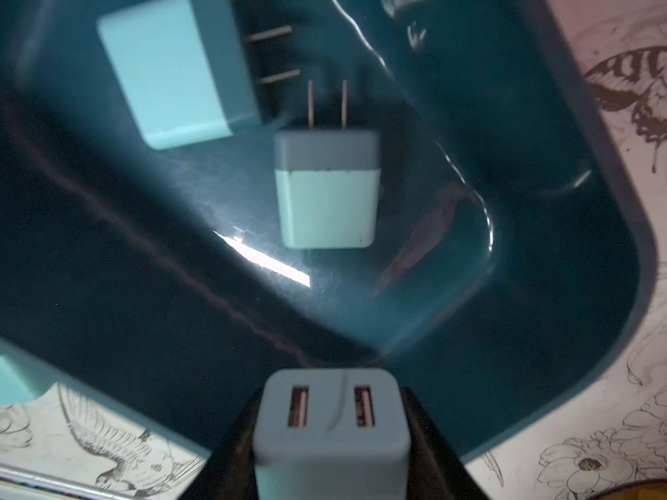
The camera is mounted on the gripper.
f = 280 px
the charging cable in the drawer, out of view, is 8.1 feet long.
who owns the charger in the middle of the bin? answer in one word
unknown
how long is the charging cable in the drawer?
8.1 feet long
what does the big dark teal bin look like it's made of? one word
plastic
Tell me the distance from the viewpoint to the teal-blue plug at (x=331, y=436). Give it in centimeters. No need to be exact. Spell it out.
seven centimetres
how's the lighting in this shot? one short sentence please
it's fairly dim, with some shiny glare on the bin.
